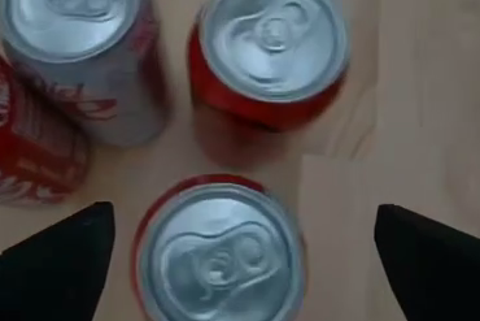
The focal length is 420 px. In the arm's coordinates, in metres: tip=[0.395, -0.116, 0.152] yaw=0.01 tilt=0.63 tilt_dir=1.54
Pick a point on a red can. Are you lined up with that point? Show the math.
Red can: pixel (219, 264)
Where the gripper would land, going straight down: (236, 237)
Gap right in the picture ≈ -0.006 m
Gap up in the picture ≈ -0.009 m
Picture right, in the arm's axes = (cos(yaw), sin(yaw)) = (cos(0.01), sin(0.01)) = (1.000, 0.010)
Picture up, in the arm's axes = (-sin(yaw), cos(yaw)) = (-0.010, 1.000)
Move = gap right · picture right + gap up · picture up = -0.006 · (1.000, 0.010) + (-0.009) · (-0.010, 1.000) = (-0.006, -0.009) m
Target = tip + move = (0.395, -0.116) + (-0.006, -0.009) = (0.389, -0.125) m
Distance to move = √((-0.006)² + (-0.009)²) = 0.011 m
Lined up (within 0.02 m)? 0.011 < 0.02, so yes
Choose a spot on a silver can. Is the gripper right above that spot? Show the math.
Silver can: pixel (81, 33)
Where the gripper would land, going straight down: (236, 237)
Gap right in the picture ≈ -0.059 m
Gap up in the picture ≈ 0.077 m
Picture right, in the arm's axes = (cos(yaw), sin(yaw)) = (cos(0.01), sin(0.01)) = (1.000, 0.010)
Picture up, in the arm's axes = (-sin(yaw), cos(yaw)) = (-0.010, 1.000)
Move = gap right · picture right + gap up · picture up = -0.059 · (1.000, 0.010) + 0.077 · (-0.010, 1.000) = (-0.060, 0.076) m
Target = tip + move = (0.395, -0.116) + (-0.060, 0.076) = (0.335, -0.040) m
Distance to move = √((-0.060)² + 0.076²) = 0.097 m
Lined up (within 0.02 m)? 0.097 ≥ 0.02, so no
